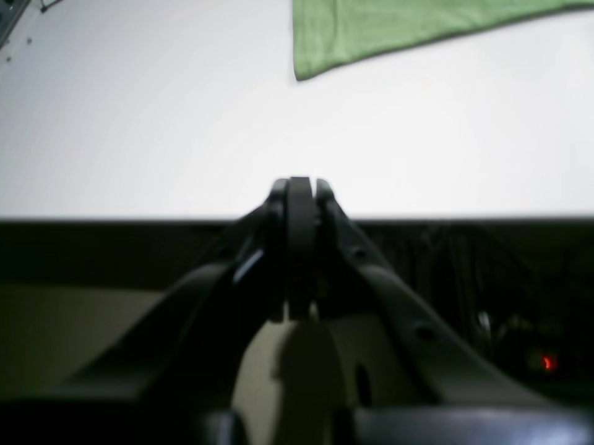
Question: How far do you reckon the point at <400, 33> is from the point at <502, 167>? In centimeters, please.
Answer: 13.9cm

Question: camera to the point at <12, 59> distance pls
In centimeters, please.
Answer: 45.4cm

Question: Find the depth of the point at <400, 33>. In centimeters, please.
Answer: 26.2cm

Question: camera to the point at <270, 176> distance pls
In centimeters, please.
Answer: 24.5cm

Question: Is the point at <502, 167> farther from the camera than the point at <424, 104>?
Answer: No

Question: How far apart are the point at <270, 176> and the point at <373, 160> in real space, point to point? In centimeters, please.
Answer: 7.3cm

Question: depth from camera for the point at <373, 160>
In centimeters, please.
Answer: 22.5cm

